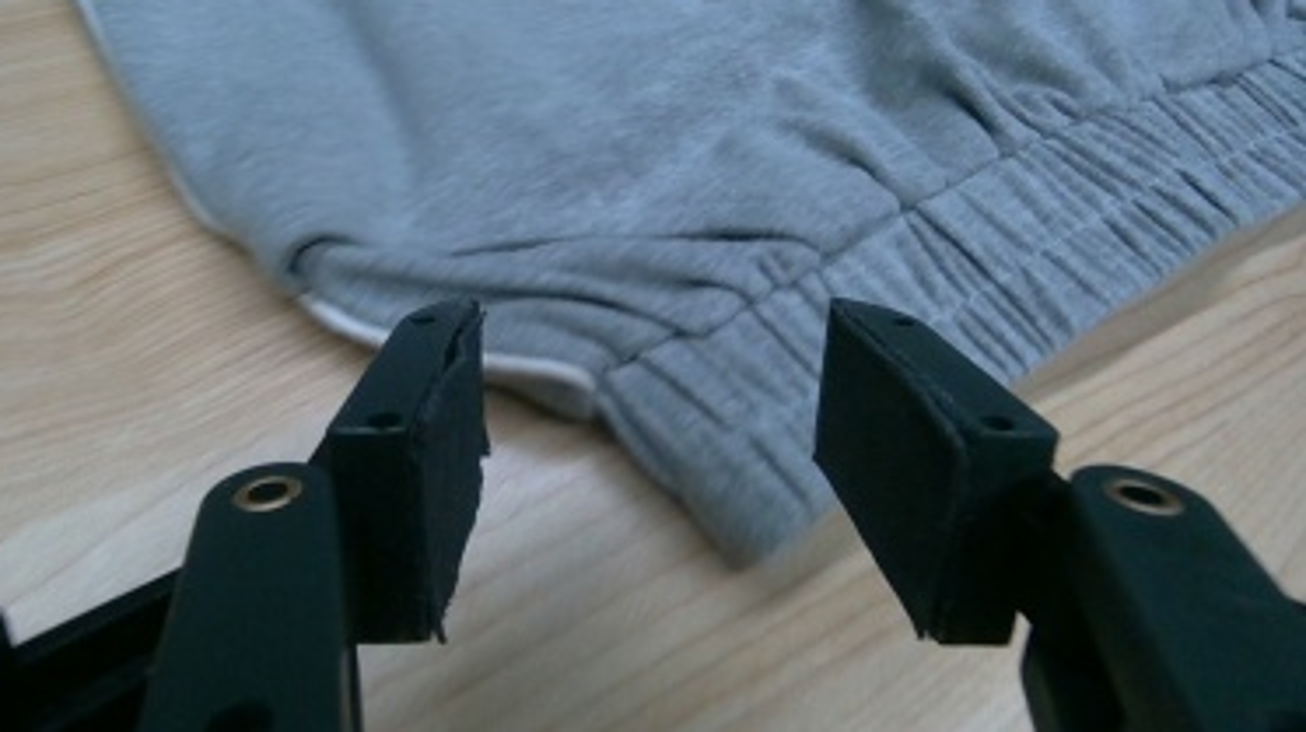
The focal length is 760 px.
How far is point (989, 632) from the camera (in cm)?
7.2
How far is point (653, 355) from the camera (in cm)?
13.2
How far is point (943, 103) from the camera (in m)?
0.192
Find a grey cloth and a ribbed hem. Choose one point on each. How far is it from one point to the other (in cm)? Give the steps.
Grey cloth: pixel (653, 117), depth ~ 18.1 cm
Ribbed hem: pixel (1069, 225), depth ~ 17.3 cm
Offset across the image ~ 9.8 cm
Depth offset = 18.1 - 17.3 = 0.8 cm
Distance = sqrt(offset across the image**2 + depth offset**2) = sqrt(9.8**2 + 0.8**2) = 9.8 cm
